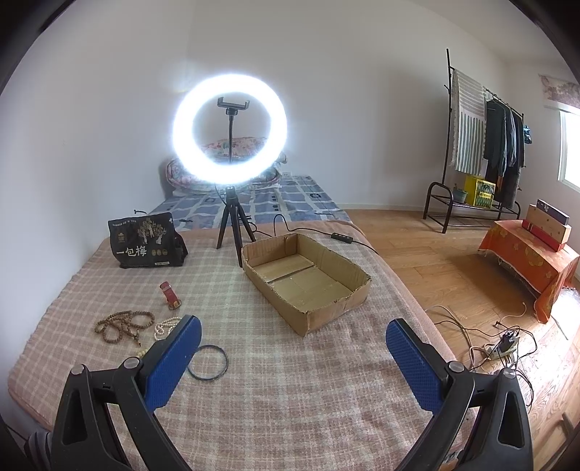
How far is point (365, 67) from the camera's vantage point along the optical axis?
1343 mm

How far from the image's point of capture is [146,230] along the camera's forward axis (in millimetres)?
514

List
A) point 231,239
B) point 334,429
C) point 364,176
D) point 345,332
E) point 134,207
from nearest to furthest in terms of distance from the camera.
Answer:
point 334,429 → point 345,332 → point 231,239 → point 134,207 → point 364,176

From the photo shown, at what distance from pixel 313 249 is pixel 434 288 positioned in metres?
0.83

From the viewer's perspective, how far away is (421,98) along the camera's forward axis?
1474 millimetres

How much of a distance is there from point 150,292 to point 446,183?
91.54 inches

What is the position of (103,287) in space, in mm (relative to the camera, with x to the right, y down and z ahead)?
(-521, 99, 450)

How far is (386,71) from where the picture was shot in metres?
1.35

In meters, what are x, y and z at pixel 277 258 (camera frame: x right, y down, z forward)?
(-0.037, 0.018, 0.583)

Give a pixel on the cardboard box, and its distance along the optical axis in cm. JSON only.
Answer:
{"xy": [357, 290], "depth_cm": 37.6}

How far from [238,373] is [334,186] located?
181.8 centimetres

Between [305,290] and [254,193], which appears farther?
[254,193]

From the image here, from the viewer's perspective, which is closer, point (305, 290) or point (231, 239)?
point (305, 290)

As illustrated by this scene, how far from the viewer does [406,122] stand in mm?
1609

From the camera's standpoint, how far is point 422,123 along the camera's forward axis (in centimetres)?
160.8

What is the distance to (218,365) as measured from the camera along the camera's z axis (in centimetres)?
31.0

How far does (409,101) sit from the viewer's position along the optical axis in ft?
4.92

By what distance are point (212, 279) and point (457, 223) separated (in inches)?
88.24
